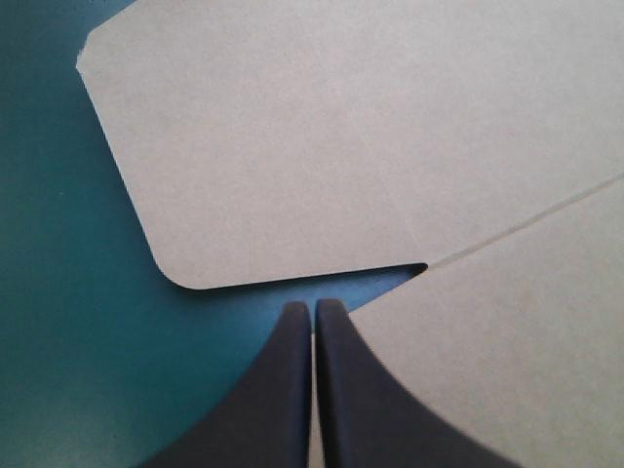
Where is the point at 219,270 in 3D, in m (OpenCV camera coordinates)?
(-0.037, 0.026, 0.203)

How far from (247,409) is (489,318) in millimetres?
152

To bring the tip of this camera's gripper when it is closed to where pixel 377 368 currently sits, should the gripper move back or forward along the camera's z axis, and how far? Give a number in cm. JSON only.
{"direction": "back", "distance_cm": 3.5}

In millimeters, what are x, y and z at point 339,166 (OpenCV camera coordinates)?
(15, -20, 219)

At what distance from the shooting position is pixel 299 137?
22.2cm

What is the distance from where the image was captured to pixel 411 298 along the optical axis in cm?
20.0

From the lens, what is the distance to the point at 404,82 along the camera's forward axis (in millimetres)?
231

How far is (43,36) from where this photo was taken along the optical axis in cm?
23.2

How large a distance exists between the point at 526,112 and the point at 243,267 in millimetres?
149

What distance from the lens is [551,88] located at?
23.0 cm

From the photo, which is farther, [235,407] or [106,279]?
[106,279]

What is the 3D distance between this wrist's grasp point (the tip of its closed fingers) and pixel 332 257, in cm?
8.8

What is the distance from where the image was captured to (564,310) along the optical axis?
200 mm

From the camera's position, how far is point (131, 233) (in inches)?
8.13

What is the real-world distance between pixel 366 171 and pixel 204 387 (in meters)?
0.114

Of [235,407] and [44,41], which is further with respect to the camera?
[44,41]

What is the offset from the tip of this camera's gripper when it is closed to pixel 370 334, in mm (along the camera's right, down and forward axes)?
(24, 19, 76)

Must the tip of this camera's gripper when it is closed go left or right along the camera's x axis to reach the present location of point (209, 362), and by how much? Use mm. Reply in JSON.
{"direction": "left", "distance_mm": 41}

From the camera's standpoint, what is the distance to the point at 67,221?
0.207 meters

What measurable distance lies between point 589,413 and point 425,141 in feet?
0.419

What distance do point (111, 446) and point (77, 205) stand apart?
0.098m

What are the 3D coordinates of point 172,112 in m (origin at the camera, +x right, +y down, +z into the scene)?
(-0.063, -0.045, 0.223)

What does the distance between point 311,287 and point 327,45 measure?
0.118 metres

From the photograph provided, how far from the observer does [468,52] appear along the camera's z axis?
23.6 centimetres

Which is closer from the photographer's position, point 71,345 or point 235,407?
point 235,407
